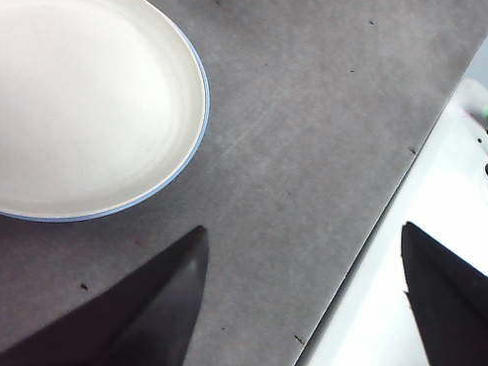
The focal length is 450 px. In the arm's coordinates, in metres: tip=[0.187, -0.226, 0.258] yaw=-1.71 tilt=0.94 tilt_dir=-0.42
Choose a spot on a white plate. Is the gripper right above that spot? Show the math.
White plate: pixel (97, 89)
Going straight down, the gripper lands at: (190, 334)
Offset right in the image ≈ -0.094 m
Offset up in the image ≈ 0.166 m
Image right, in the arm's axes = (cos(yaw), sin(yaw)) = (cos(-1.71), sin(-1.71)) = (-0.139, -0.990)
Image up, in the arm's axes = (-sin(yaw), cos(yaw)) = (0.990, -0.139)
Move = offset right * image right + offset up * image up = -0.094 * (-0.139, -0.990) + 0.166 * (0.990, -0.139) = (0.177, 0.070) m
Target = tip + move = (0.187, -0.226) + (0.177, 0.070) = (0.364, -0.156) m
Distance to move = sqrt(0.177^2 + 0.070^2) = 0.190 m
Lined up (within 0.02 m)? 0.190 >= 0.02, so no
